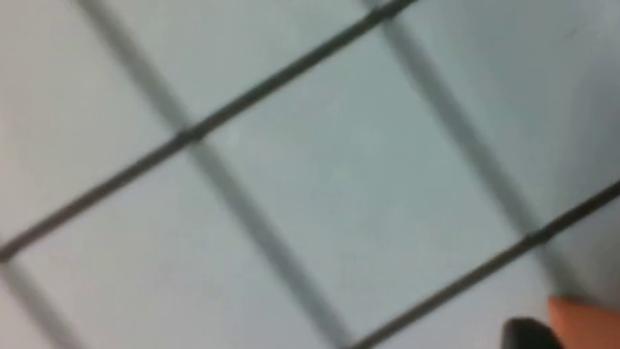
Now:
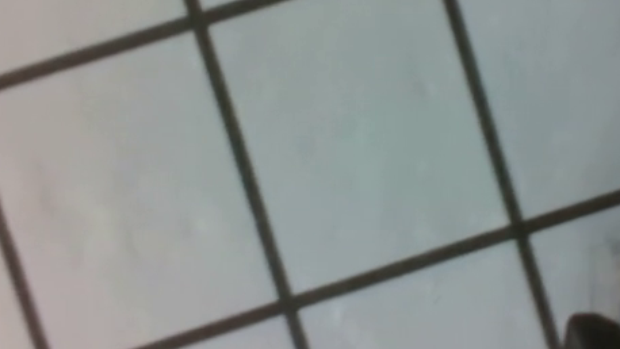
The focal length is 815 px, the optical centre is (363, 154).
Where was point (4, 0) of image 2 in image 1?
out of view
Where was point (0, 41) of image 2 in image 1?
out of view
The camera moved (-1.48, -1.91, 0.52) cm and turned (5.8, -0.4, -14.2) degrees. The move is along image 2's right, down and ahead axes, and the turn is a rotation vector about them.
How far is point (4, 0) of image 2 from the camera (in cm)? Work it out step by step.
In image 1: out of view, so can't triangulate
Estimated depth ≈ 18.2 cm
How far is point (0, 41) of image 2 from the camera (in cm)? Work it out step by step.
In image 1: out of view, so can't triangulate
Estimated depth ≈ 18.2 cm
